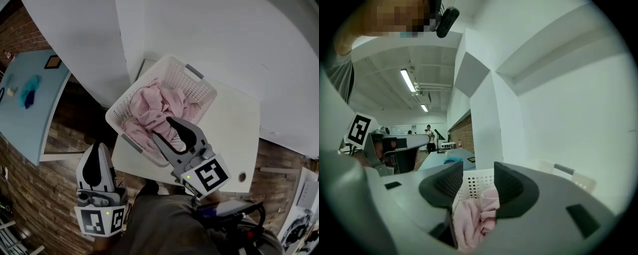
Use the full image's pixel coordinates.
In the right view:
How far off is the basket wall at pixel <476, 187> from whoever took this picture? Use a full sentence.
The basket wall at pixel <476, 187> appears at a camera distance of 0.8 ft.
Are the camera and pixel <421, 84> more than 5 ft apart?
yes
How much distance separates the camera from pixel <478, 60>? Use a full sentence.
Relative to the camera, pixel <478, 60> sits at a depth of 1.2 ft.
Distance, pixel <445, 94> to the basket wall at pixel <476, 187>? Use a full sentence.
The actual distance between pixel <445, 94> and the basket wall at pixel <476, 187> is close to 12.1 ft.
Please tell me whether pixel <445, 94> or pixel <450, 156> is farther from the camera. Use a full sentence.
Between pixel <445, 94> and pixel <450, 156>, the one lying at greater depth is pixel <445, 94>.
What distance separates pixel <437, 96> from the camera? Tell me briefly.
From the lens, pixel <437, 96> is about 11.0 ft away.
